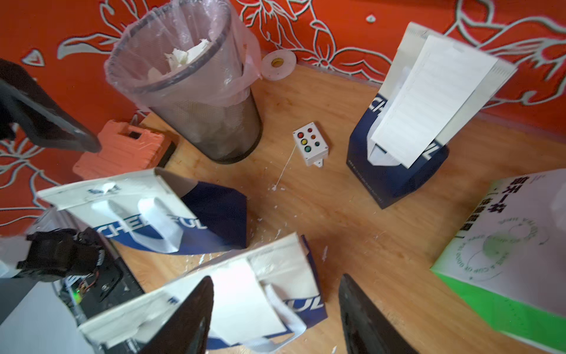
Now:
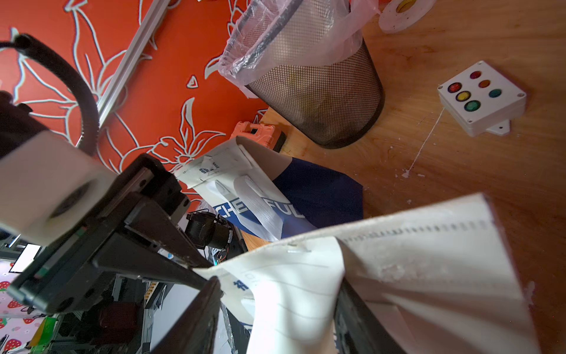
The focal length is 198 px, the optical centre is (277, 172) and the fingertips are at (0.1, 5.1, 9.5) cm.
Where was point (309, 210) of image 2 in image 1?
[209, 221]
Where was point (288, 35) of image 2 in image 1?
[195, 79]
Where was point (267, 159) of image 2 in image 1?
[178, 186]
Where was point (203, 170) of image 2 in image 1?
[94, 191]
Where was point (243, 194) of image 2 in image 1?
[149, 213]
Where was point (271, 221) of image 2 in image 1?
[173, 235]
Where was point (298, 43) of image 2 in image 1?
[203, 87]
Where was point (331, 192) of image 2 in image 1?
[226, 205]
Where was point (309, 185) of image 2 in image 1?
[207, 201]
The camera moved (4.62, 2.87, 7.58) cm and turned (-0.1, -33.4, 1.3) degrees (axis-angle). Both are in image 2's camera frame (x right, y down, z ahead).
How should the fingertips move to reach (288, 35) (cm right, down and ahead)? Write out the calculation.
Same point in image 1: (195, 79)
Lens distortion: small
With the camera's turn undone = (195, 79) rotated by (0.1, 33.4, -1.3) degrees = (313, 85)
Parallax in y = 85 - 35 = 50 px
Pixels from centre = 85 - 172 = -87 px
Depth = (focal length * move down - pixels from centre * move ahead) / parallax = (198 * 2.87 - (-87) * 7.58) / 50 = (568.26 - (-659.46)) / 50 = 1227.72 / 50 = 24.6 cm
Right of the camera: about 1.4 cm
Down from the camera: about -15.9 cm
Offset = (right, down, depth) - fingertips = (1.4, -15.9, 24.6) - (0.1, 5.1, 9.5) = (1.3, -21.0, 15.1) cm
Would closing now pinch that exact spot? no
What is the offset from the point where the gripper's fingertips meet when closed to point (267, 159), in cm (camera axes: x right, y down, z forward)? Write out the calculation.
Same point in image 1: (178, 186)
Lens distortion: small
With the camera's turn undone = (178, 186) rotated by (0.1, 33.4, -1.3) degrees = (301, 185)
Parallax in x = 301 - 267 = 34 px
Pixels from centre = 301 - 277 = 24 px
Depth = (focal length * move right - pixels from centre * move ahead) / parallax = (198 * 4.62 - 24 * 7.58) / 34 = (914.76 - 181.92) / 34 = 732.84 / 34 = 21.6 cm
Right of the camera = (x - centre x) * depth / focal length = (267 - 277) * 21.6 / 198 = -1.1 cm
Down from the camera = (y - centre y) * depth / focal length = (159 - 172) * 21.6 / 198 = -1.4 cm
Offset = (right, down, depth) - fingertips = (-1.1, -1.4, 21.6) - (0.1, 5.1, 9.5) = (-1.2, -6.5, 12.1) cm
Would closing now pinch that exact spot? no
